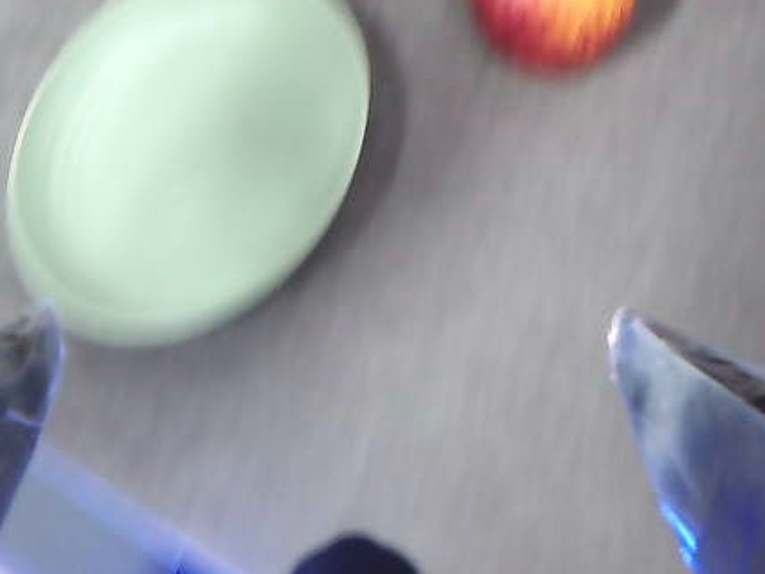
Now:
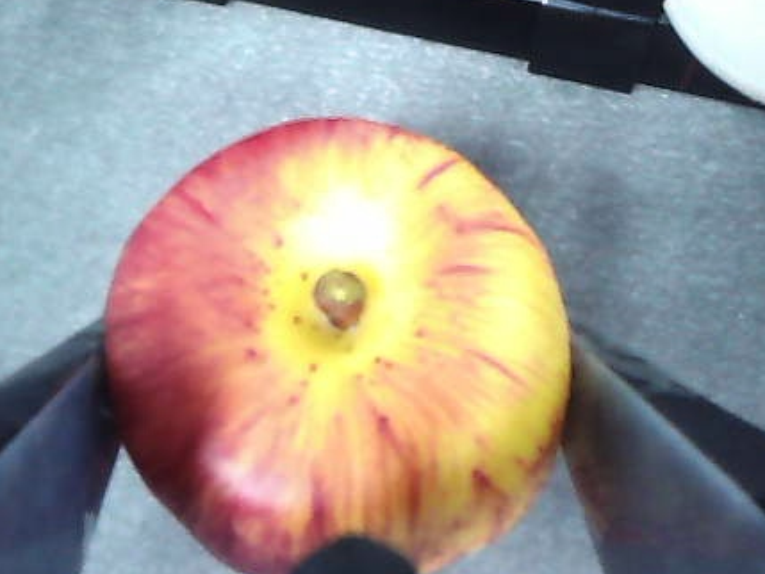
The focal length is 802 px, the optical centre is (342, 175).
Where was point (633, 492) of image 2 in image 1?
on the gripper
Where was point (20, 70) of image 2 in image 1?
out of view
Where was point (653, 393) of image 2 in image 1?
on the gripper
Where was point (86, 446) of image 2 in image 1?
on the gripper
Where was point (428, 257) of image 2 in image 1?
out of view
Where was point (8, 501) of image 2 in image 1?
on the gripper
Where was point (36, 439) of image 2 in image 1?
on the gripper
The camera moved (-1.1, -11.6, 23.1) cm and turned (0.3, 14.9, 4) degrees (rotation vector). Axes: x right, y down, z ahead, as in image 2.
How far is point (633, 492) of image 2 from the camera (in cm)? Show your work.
Same point in image 1: it moves with the camera, so can't triangulate
Depth by eye: about 10.1 cm
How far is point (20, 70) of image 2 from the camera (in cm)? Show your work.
Same point in image 1: out of view, so can't triangulate
Depth by eye: about 20.5 cm
